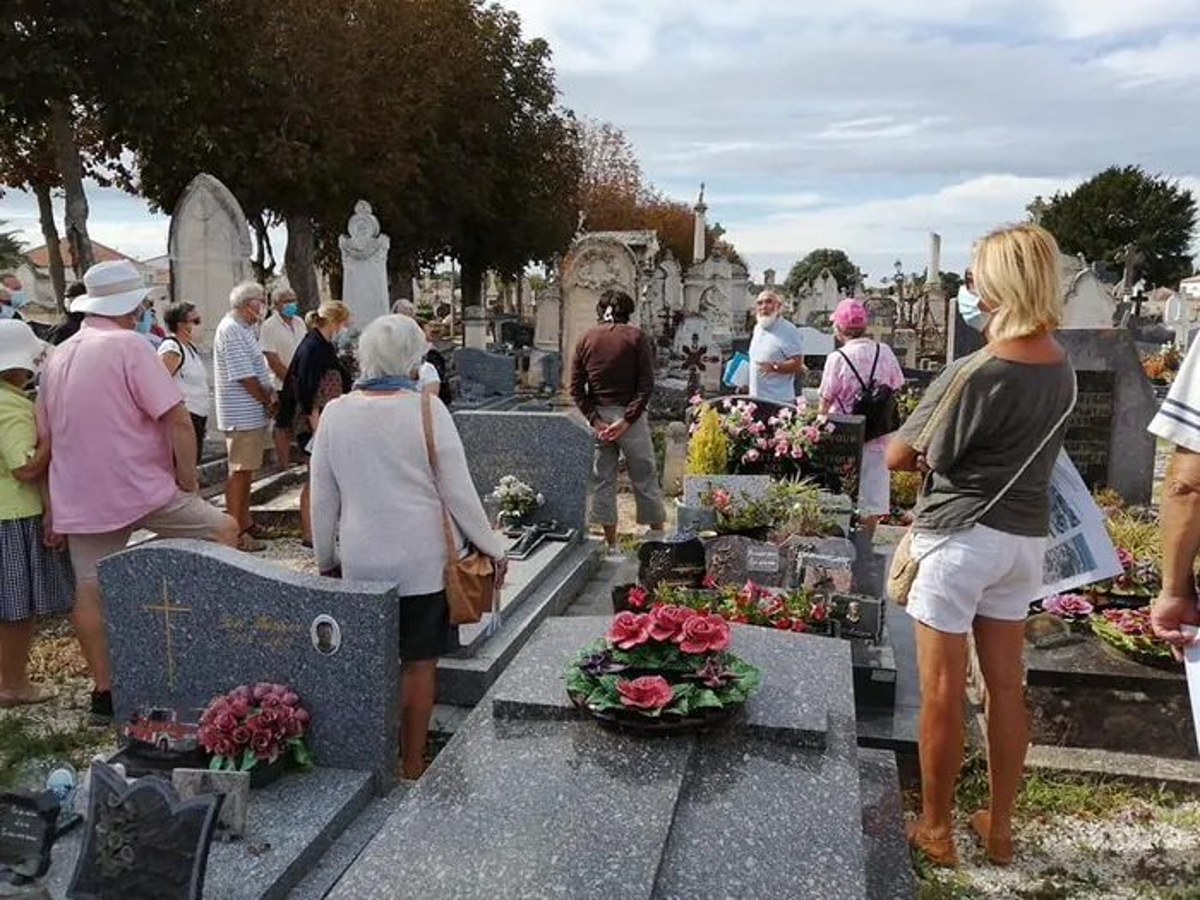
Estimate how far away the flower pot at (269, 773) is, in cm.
332.2
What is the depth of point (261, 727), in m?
3.34
